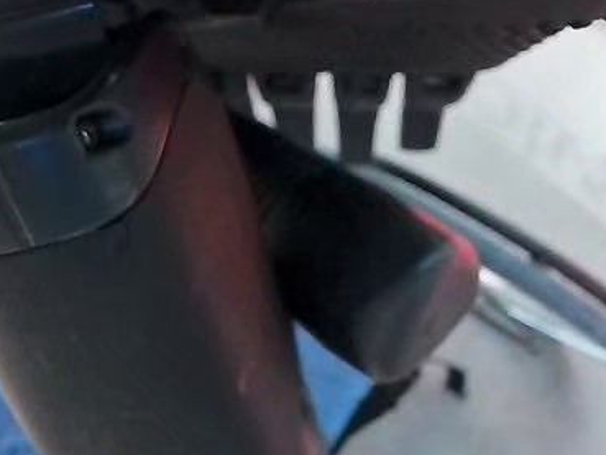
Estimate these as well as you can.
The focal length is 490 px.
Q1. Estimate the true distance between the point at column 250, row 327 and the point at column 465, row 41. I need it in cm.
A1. Approximately 5 cm.

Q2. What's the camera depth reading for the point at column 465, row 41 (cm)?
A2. Approximately 7 cm.

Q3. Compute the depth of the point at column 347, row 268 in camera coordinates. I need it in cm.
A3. Approximately 8 cm.

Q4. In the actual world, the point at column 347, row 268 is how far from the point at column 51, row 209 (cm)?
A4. Approximately 4 cm.

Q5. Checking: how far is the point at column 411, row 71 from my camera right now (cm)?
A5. Approximately 8 cm.

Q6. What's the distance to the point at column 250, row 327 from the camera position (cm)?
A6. Approximately 7 cm.

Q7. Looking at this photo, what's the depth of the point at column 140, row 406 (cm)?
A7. Approximately 7 cm.

